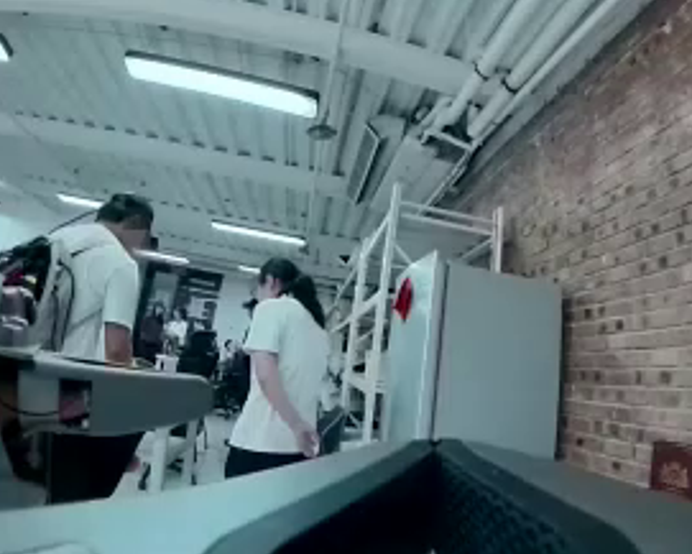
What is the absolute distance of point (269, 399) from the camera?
4.295ft

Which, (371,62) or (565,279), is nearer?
(565,279)

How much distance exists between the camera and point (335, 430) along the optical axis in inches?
90.00

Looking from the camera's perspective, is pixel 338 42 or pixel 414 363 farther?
pixel 338 42

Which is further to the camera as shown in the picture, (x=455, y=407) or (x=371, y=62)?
(x=371, y=62)

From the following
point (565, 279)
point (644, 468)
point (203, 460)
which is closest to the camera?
point (644, 468)

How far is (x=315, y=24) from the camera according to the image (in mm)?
1911

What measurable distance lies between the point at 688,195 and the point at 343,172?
3217 millimetres

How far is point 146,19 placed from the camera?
6.206 feet

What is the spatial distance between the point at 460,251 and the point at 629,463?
145.3 cm

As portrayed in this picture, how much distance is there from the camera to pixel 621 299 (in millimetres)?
1053

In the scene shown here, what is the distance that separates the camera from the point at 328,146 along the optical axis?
3.358m

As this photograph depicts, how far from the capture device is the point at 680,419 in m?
0.754

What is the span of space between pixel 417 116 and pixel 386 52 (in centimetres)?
72.1

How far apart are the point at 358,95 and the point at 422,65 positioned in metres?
0.709

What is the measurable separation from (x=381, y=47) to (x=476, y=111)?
0.665 meters

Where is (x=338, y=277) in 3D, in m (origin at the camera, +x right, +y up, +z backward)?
(-0.093, -0.001, -4.471)

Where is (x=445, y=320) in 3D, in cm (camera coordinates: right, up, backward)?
(31.9, -14.5, -121.8)

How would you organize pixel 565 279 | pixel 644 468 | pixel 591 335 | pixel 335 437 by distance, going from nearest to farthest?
pixel 644 468
pixel 591 335
pixel 565 279
pixel 335 437

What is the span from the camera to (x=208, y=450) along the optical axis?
3268 mm

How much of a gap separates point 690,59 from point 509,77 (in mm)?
883

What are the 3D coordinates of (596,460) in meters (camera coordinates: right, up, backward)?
(0.800, -0.639, -1.047)

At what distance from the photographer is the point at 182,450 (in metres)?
2.033
